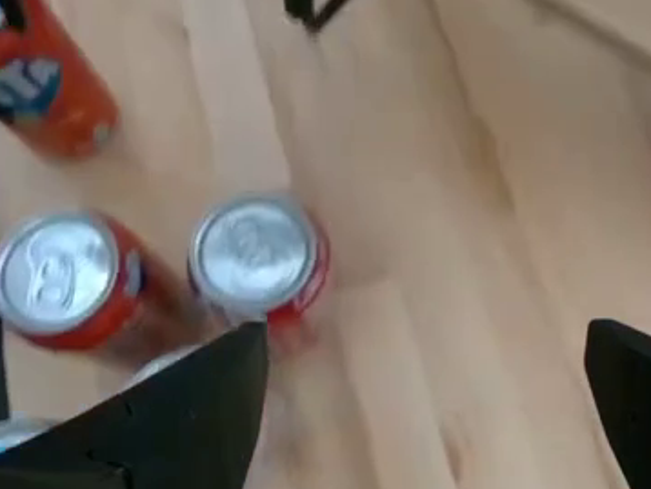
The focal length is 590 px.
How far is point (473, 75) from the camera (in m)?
0.430
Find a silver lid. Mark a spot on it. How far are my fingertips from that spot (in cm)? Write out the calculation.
Where the fingertips would meet: at (439, 341), depth: about 10.9 cm
Silver lid: at (53, 262), depth: about 25.3 cm
Ahead = object depth - fingertip depth = 25.3 - 10.9 = 14.4 cm
Right of the fingertips: about -15.2 cm
Down from the fingertips: about -0.9 cm
Total distance = sqrt(ahead^2 + right^2 + down^2) = sqrt(14.4^2 + (-15.2)^2 + (-0.9)^2) = 21.0 cm
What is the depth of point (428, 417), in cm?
35.3
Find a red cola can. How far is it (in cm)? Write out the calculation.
Position in the image: (260, 248)
Edges: (202, 224), (319, 293)
Span in the image = sqrt((319 - 202)^2 + (293 - 224)^2) = 136 px
True span: about 6.0 cm
Distance = focal length * true span / span in the image = 590 * 6.0 / 136 = 26.0 cm
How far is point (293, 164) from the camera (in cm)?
40.2
